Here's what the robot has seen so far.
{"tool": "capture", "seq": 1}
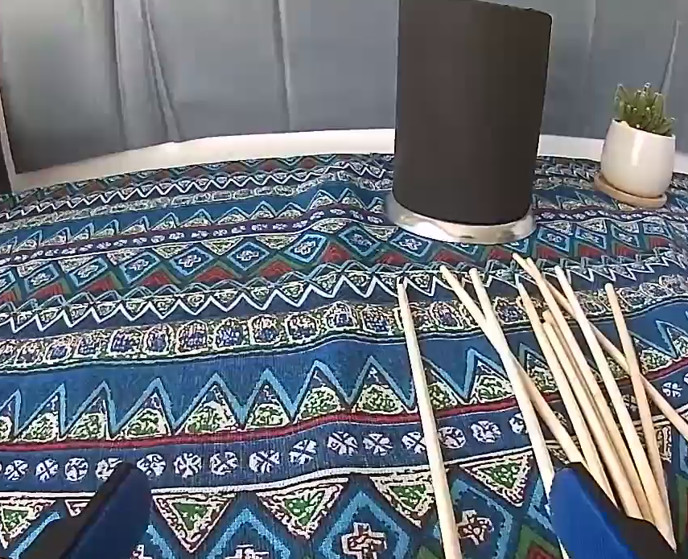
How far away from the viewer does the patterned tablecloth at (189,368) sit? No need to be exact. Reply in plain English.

The patterned tablecloth at (189,368) has a depth from the camera of 21 centimetres.

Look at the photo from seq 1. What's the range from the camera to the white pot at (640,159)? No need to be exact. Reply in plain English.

The distance between the lens and the white pot at (640,159) is 41 centimetres.

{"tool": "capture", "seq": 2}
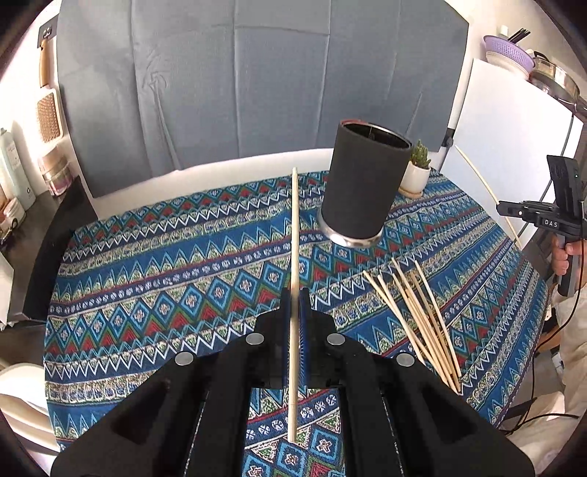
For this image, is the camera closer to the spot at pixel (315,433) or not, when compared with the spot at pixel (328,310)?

yes

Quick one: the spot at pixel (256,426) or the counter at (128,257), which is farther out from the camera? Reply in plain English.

Between the counter at (128,257) and the spot at pixel (256,426), the one lying at greater depth is the counter at (128,257).

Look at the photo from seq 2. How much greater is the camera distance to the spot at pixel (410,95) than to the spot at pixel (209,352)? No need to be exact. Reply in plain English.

The extra depth of the spot at pixel (410,95) over the spot at pixel (209,352) is 31 centimetres.

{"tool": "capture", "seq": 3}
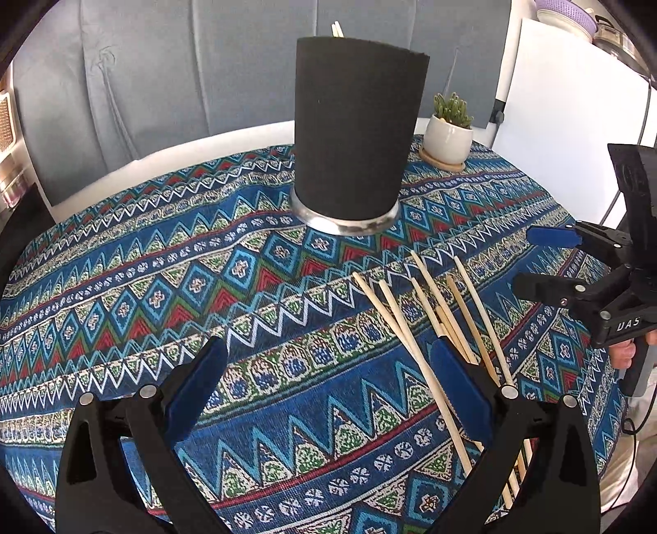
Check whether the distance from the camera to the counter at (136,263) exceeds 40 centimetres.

no

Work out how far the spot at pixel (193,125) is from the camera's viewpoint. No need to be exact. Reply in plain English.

The distance from the camera to the spot at pixel (193,125) is 34 centimetres.

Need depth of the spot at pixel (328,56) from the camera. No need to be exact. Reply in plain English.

The spot at pixel (328,56) appears at a camera distance of 12 centimetres.

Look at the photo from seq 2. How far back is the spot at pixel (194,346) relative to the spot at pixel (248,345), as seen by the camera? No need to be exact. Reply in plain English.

Relative to the spot at pixel (248,345), the spot at pixel (194,346) is further back by 14 centimetres.

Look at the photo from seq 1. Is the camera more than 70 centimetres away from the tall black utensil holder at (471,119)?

no

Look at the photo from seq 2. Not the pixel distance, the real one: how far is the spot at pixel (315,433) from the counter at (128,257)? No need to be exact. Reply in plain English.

The spot at pixel (315,433) and the counter at (128,257) sit about 34 centimetres from each other.

